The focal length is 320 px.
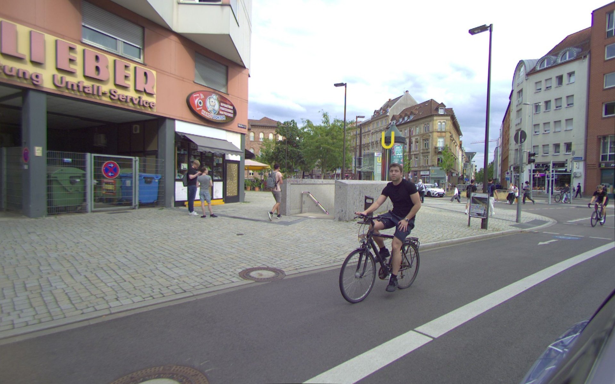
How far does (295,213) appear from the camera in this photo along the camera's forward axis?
11.9 meters

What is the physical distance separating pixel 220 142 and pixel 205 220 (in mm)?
5509

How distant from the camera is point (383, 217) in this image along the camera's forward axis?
14.0 feet

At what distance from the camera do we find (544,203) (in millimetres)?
24424

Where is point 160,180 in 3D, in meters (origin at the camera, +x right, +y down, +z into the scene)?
(-5.80, -0.30, 12.96)

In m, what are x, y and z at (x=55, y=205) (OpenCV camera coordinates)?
(-7.66, 0.52, 9.84)

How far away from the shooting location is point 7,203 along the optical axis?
10.0m

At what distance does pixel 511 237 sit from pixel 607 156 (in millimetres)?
41144

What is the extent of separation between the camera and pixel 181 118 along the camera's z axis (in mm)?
13455

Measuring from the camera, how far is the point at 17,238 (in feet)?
21.4

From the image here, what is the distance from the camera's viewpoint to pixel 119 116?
533 inches

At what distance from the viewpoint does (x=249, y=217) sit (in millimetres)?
10865

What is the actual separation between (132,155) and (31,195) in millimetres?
3313

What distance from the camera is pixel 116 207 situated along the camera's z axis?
453 inches

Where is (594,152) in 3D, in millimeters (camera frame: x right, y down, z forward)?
(35286, -4151, 38510)

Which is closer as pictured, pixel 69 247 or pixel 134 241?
pixel 69 247

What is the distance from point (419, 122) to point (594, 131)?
116 feet

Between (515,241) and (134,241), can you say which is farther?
(515,241)

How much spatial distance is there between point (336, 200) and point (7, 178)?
10.5 m

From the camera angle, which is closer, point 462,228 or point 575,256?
point 575,256

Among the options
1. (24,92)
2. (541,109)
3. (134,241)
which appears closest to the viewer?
(134,241)

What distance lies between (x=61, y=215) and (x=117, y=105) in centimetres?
414

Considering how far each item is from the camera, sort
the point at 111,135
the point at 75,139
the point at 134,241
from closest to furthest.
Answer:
the point at 134,241 < the point at 111,135 < the point at 75,139
